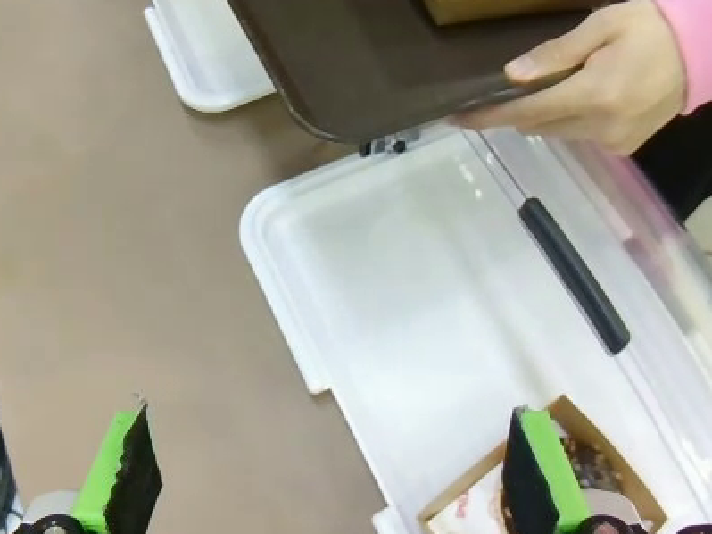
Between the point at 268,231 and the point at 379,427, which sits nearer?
the point at 379,427

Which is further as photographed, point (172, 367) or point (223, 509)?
point (172, 367)

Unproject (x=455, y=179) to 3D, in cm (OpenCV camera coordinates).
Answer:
(9.0, -7.8, 57.4)

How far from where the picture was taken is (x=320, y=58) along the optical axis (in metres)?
0.37

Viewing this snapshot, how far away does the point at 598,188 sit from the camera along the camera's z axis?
0.55 meters

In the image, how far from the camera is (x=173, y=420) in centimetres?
48.2

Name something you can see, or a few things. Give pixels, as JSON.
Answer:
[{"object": "chocolate donut", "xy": [584, 474]}]

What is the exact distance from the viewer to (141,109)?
2.028ft

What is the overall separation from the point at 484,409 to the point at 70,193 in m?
0.42

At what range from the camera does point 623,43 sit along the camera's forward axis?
0.31 metres

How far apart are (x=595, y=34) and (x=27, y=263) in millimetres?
501

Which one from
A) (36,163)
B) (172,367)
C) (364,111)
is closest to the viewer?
(364,111)

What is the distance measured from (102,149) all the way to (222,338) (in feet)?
0.79

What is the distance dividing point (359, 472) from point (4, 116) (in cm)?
52.2

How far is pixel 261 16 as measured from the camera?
0.39 metres

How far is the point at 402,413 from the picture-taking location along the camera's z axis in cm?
48.2

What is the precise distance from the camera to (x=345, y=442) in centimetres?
47.7

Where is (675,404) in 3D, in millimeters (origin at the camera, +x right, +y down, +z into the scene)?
(264, 114, 482)
